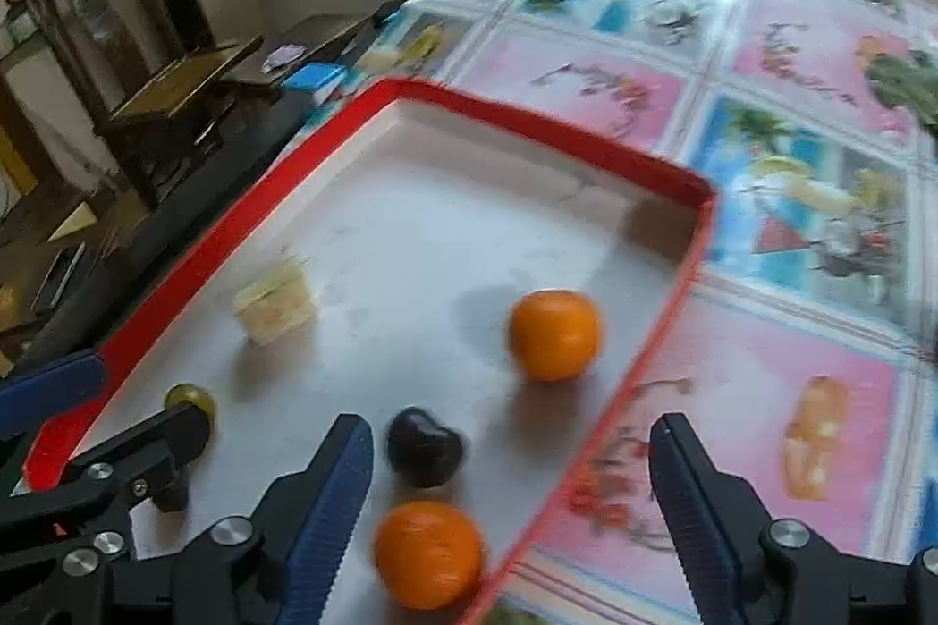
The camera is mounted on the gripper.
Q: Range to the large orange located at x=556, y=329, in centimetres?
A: Around 18.3 centimetres.
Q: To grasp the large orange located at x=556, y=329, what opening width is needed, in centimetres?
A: Around 3.2 centimetres.
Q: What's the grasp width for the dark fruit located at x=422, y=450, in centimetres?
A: Around 2.6 centimetres.
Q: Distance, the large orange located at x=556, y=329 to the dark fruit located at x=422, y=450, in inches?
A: Around 2.3 inches.
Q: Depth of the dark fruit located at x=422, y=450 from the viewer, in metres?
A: Around 0.170 metres.
